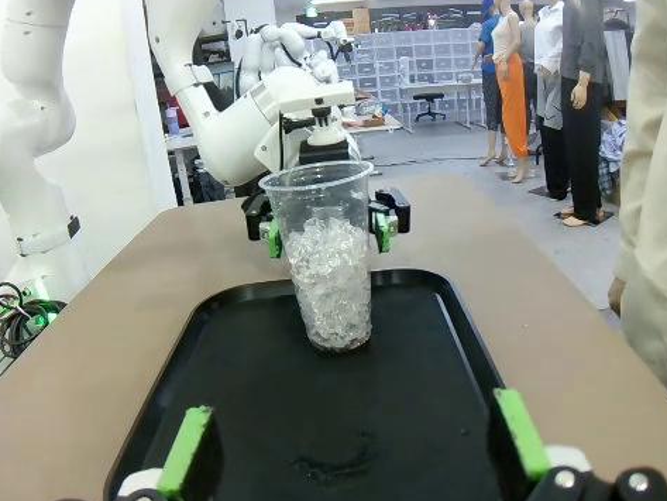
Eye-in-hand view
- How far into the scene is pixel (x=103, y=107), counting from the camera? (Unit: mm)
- 1733mm
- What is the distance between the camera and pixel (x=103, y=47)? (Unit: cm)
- 165.2cm
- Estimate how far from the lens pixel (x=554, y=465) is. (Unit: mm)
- 97mm
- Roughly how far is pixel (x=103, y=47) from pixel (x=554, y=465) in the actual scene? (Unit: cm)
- 195.5cm
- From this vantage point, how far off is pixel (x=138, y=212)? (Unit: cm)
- 189.3cm
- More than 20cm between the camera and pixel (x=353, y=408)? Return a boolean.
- True
